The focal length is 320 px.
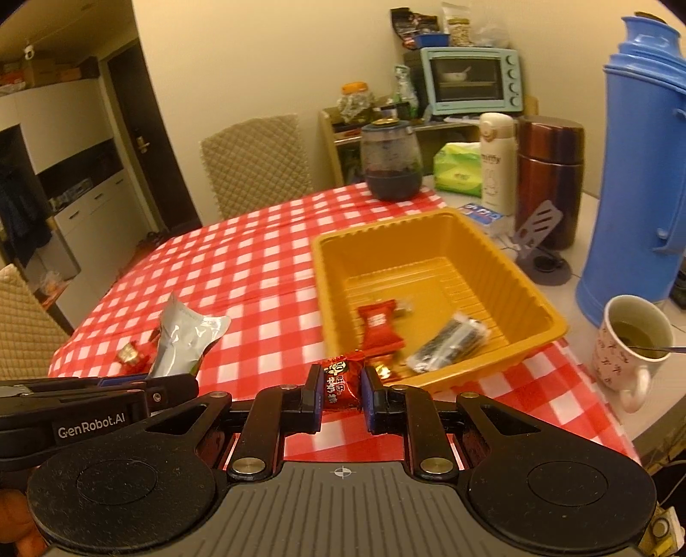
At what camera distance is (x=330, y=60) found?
116.1cm

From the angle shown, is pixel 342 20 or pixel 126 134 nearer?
pixel 342 20

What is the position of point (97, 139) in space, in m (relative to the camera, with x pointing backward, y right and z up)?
(-2.045, -2.243, 1.450)

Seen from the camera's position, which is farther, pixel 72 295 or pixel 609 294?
pixel 72 295

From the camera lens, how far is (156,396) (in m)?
0.129

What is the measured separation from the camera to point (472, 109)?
3.524 feet

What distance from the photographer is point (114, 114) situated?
217.0cm

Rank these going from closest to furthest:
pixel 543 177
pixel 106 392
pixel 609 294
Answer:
pixel 106 392
pixel 609 294
pixel 543 177

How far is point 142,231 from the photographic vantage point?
276.3 cm

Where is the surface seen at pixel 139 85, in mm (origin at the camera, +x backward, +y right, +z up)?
(-2149, -1977, 2064)

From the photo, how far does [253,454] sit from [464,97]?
1410 millimetres

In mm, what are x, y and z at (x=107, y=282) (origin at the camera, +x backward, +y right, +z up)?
(-2139, -1936, 110)

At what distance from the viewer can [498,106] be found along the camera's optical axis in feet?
3.493

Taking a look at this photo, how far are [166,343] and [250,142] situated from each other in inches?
47.78

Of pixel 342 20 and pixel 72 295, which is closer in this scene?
pixel 342 20

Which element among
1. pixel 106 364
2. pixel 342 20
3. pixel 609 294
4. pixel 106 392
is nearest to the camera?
pixel 106 392

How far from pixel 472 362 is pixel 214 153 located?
128.2 cm

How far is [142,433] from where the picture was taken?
6.0 centimetres

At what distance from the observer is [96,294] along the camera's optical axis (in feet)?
6.489

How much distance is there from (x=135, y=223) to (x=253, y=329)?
9.919 ft

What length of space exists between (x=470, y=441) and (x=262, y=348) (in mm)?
340

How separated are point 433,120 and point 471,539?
4.463ft

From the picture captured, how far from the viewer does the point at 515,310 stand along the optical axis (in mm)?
301
